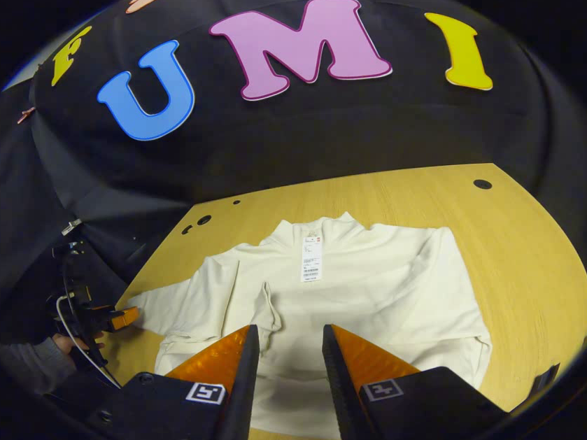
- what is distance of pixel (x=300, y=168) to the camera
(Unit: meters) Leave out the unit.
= 0.638
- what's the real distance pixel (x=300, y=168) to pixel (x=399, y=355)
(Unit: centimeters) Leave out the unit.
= 57.2
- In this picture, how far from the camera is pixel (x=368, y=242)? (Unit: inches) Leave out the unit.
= 15.6
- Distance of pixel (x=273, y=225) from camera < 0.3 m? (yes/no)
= No.
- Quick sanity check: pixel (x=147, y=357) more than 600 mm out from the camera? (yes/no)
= No.
